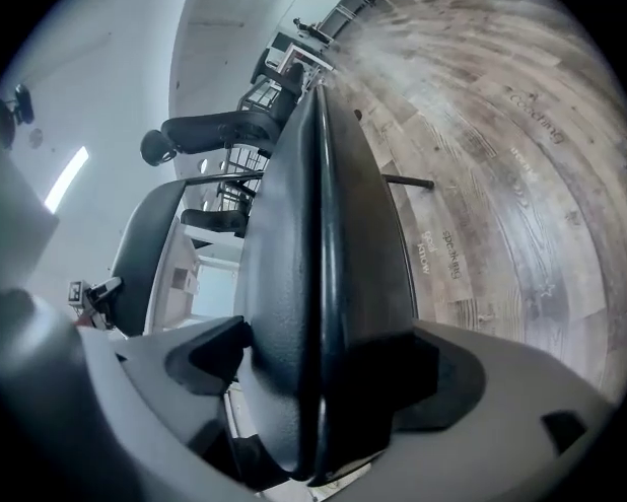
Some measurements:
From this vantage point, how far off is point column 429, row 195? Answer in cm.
Estimated at 36.5 centimetres.

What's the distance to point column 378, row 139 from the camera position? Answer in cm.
Looks like 56.1 centimetres.

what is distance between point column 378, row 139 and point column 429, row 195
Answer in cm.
Roughly 39.5 centimetres in a straight line.

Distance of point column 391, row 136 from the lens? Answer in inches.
About 19.8 inches from the camera.

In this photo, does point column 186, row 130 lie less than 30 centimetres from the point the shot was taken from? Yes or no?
No

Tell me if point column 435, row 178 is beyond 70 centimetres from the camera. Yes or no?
No

